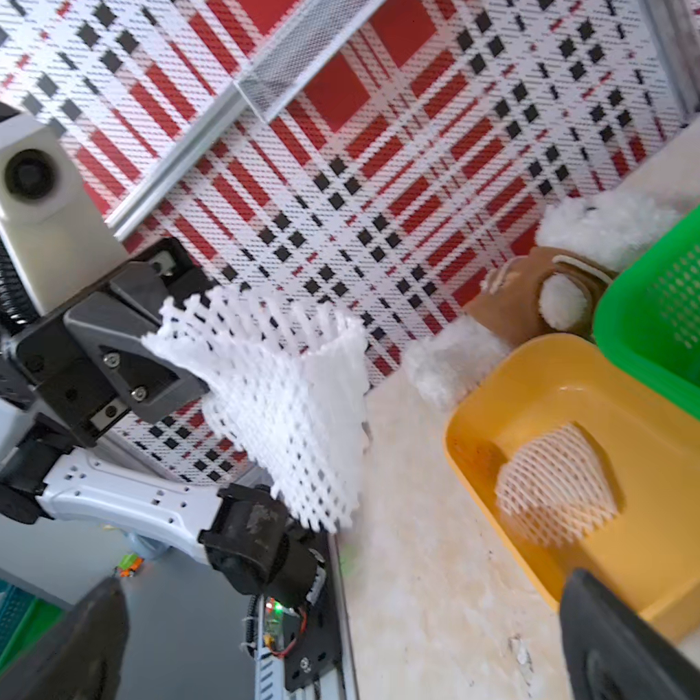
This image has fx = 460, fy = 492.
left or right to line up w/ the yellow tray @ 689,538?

Right

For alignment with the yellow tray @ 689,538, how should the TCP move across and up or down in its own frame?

Right by 24.9 cm and down by 17.3 cm

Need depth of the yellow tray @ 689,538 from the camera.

32.7 cm

